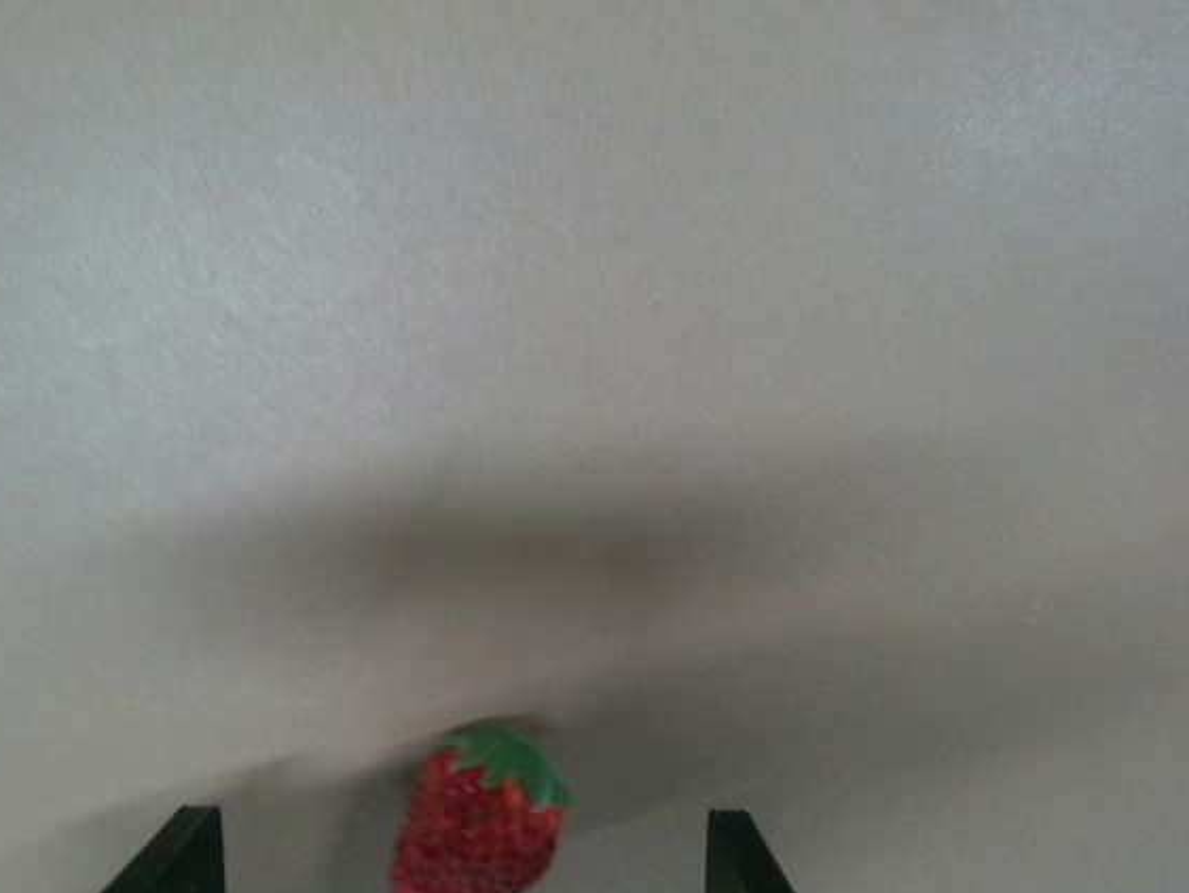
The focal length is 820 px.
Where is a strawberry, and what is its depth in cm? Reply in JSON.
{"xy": [485, 809], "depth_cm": 15.6}
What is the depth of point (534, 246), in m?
0.164
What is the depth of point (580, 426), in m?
0.170
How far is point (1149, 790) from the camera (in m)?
0.198
